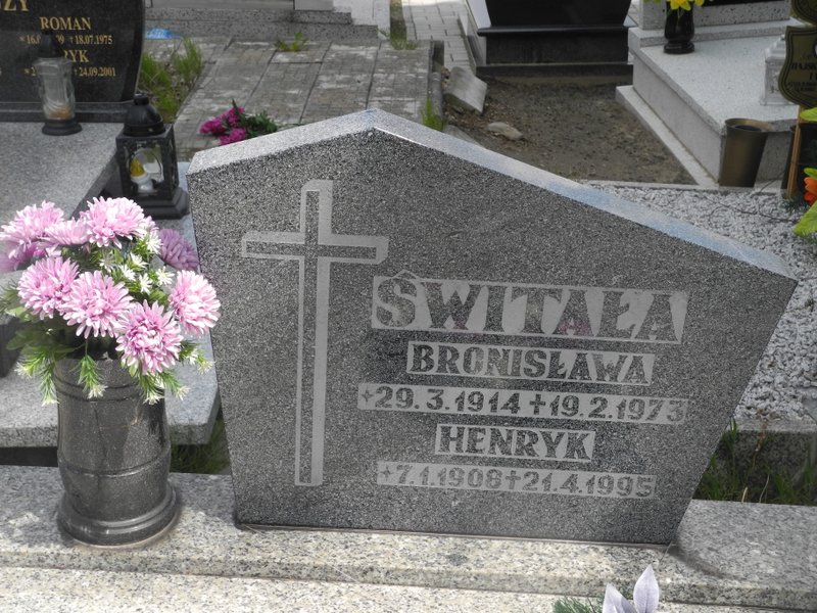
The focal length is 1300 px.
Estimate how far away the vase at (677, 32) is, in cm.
615.5
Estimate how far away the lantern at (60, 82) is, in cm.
374.6
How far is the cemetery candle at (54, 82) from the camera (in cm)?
374.6
